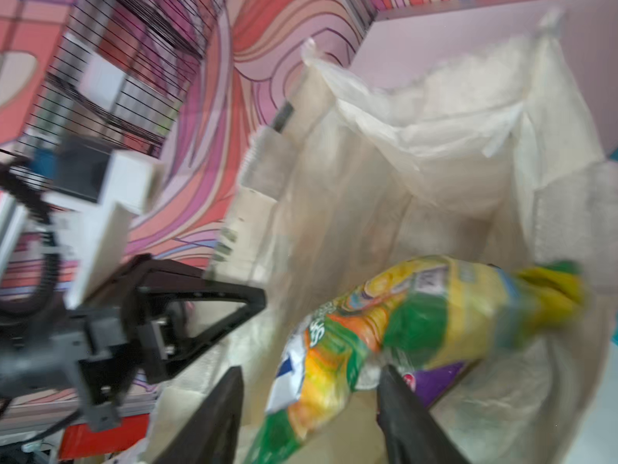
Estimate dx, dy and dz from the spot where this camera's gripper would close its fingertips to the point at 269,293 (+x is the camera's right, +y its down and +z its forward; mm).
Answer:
(-31, -5, 110)

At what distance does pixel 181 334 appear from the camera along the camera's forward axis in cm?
18.1

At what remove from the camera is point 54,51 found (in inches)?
13.11

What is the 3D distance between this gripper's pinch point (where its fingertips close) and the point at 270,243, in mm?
110

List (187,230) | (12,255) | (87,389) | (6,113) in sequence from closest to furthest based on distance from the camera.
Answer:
(87,389)
(6,113)
(12,255)
(187,230)

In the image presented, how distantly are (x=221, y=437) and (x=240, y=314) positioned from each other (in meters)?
0.120

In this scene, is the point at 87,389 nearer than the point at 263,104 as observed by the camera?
Yes

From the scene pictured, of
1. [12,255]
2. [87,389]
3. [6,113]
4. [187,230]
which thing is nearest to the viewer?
[87,389]

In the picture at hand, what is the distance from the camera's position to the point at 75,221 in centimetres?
14.7

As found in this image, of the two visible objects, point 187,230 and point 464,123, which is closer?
point 464,123

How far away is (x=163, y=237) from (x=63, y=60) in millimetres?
298

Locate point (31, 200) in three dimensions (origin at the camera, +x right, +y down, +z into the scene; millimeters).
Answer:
(-155, -17, 145)

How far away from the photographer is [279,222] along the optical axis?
19.1 centimetres

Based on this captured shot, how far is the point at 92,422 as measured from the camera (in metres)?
0.140

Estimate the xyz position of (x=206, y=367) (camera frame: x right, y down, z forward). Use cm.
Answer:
(-7.7, 9.6, 19.7)

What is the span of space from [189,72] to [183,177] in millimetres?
174

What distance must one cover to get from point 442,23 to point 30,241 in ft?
2.456

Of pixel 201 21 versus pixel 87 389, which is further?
pixel 201 21

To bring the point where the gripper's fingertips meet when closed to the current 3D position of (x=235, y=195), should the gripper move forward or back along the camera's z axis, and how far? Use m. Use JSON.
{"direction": "forward", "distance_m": 0.081}

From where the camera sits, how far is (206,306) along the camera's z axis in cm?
19.2

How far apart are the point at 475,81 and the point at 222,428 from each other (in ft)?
0.531

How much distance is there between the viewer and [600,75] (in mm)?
270

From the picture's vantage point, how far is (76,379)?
0.133 meters

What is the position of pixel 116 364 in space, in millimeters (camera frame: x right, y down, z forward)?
(-115, 74, 155)

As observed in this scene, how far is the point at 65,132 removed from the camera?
0.375 m

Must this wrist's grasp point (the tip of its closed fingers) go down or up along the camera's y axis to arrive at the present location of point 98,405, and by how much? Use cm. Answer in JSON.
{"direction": "down", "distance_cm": 3.7}

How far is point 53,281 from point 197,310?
0.085 metres
